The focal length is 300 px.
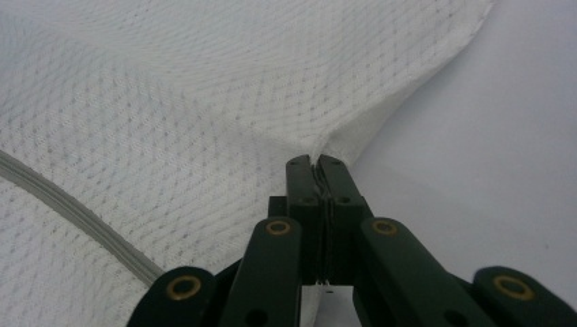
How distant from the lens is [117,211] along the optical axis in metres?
0.123

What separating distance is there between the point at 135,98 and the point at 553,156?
0.621 feet

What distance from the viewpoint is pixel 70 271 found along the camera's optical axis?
0.366 feet

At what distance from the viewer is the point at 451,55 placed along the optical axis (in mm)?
138

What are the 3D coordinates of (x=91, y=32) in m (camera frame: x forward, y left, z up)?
(0.179, 0.120, 0.080)

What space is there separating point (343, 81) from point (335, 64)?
0.013 metres

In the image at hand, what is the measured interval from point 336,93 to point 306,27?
0.058m

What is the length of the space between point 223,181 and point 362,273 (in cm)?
7.1

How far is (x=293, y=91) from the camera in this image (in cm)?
13.7

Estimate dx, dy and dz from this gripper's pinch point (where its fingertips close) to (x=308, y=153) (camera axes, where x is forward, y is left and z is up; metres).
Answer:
(0.002, 0.001, 0.010)

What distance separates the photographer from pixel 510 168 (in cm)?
12.1

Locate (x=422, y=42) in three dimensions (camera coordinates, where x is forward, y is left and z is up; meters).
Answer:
(0.137, -0.062, 0.056)

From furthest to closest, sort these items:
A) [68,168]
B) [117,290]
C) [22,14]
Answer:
1. [22,14]
2. [68,168]
3. [117,290]

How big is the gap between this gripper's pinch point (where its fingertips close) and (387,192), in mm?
34

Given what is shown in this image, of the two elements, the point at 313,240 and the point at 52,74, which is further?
the point at 52,74

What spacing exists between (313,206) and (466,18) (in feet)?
0.433

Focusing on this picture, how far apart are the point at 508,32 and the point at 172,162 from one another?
0.173 m

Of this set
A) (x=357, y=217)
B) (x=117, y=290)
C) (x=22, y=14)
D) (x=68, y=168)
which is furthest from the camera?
(x=22, y=14)

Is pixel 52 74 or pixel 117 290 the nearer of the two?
pixel 117 290

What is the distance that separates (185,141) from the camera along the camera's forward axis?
0.440 feet

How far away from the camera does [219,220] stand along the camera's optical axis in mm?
115

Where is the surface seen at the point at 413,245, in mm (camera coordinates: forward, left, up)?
(64, -27, -18)

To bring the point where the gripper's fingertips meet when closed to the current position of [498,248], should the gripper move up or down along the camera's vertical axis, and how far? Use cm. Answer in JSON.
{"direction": "down", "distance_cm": 2.6}

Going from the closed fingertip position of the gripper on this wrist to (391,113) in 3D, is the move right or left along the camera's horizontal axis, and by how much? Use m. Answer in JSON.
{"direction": "right", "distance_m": 0.033}

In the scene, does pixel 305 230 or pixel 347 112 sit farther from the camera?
pixel 347 112

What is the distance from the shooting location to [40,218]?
0.128 metres

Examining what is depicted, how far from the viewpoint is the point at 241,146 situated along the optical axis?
12.5 centimetres
